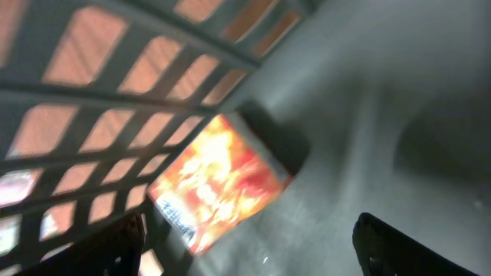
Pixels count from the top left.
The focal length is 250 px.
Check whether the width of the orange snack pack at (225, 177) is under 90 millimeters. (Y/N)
Y
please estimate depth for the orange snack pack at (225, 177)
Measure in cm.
13.0 centimeters
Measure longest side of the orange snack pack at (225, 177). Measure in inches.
2.8 inches
